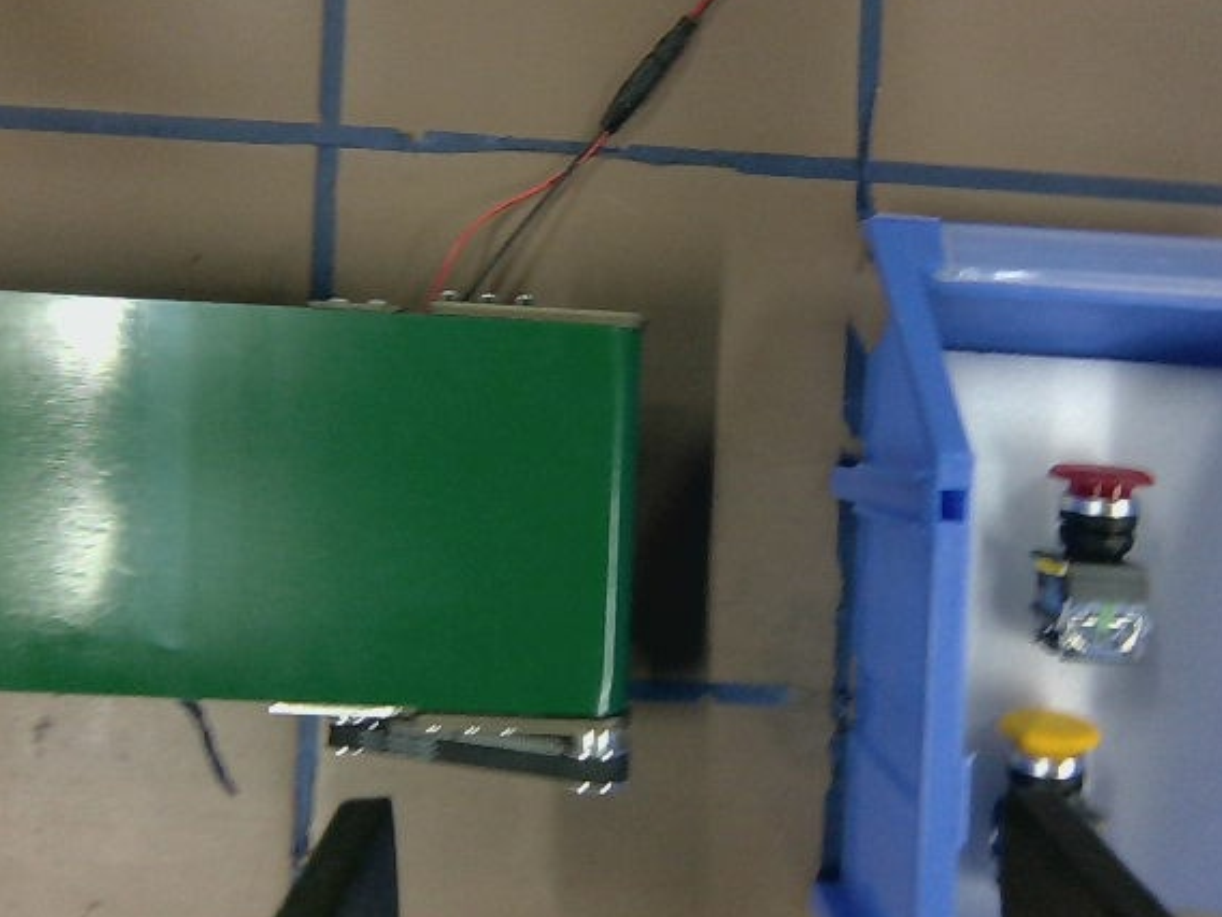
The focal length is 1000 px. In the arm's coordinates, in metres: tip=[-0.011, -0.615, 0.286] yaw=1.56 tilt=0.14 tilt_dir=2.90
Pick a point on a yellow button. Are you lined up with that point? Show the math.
Yellow button: pixel (1042, 735)
Going straight down, the gripper lands at: (634, 623)
Offset right in the picture ≈ 0.161 m
Offset up in the picture ≈ -0.048 m
Picture right, in the arm's axes = (cos(yaw), sin(yaw)) = (cos(1.56), sin(1.56)) = (0.011, 1.000)
Picture up, in the arm's axes = (-sin(yaw), cos(yaw)) = (-1.000, 0.011)
Move = offset right × picture right + offset up × picture up = 0.161 × (0.011, 1.000) + (-0.048) × (-1.000, 0.011) = (0.050, 0.160) m
New position = tip + move = (-0.011, -0.615) + (0.050, 0.160) = (0.039, -0.455) m
Distance to move = √(0.050² + 0.160²) = 0.168 m
Lined up (within 0.02 m)? 0.168 ≥ 0.02, so no
